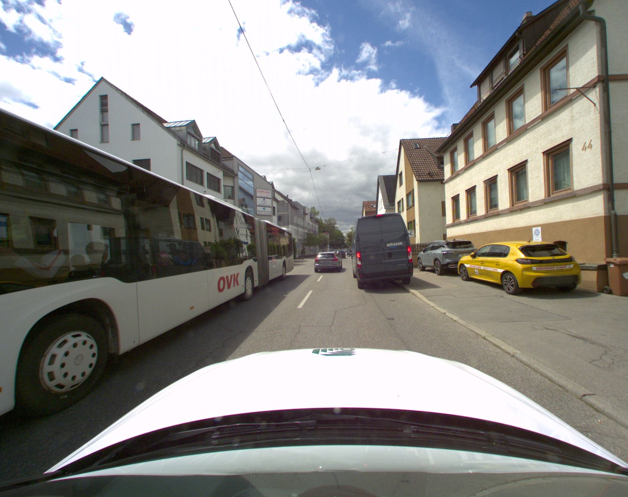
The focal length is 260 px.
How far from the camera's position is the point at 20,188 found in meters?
2.54

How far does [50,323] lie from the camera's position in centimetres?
266

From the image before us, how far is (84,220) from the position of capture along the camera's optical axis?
330cm

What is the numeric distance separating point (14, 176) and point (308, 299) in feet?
21.5

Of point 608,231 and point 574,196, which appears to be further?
point 574,196

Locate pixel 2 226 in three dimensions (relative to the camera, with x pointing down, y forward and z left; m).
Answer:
(-0.18, 2.33, 2.56)

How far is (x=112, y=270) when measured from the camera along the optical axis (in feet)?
12.3

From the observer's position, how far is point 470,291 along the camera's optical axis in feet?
25.1

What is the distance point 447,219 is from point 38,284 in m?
18.0

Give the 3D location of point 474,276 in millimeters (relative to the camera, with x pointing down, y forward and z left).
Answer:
(985, 8852, -5687)

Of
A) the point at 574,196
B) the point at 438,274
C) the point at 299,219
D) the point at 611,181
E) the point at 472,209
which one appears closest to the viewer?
the point at 611,181

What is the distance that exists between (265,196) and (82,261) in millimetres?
30974

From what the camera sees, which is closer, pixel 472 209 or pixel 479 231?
pixel 479 231

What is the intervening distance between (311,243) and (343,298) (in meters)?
55.3

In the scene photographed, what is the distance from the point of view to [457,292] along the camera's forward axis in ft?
25.0

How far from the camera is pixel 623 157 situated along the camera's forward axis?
6512 mm

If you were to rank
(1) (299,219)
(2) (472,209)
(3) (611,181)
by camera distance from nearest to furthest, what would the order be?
(3) (611,181) < (2) (472,209) < (1) (299,219)

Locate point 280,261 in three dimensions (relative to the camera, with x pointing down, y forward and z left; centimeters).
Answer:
(67, 1351, 168)

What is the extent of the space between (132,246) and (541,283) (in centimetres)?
893

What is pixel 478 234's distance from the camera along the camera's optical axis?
12.7m

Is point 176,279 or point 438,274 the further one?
point 438,274

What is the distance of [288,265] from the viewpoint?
51.6ft

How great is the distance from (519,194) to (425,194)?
41.0ft
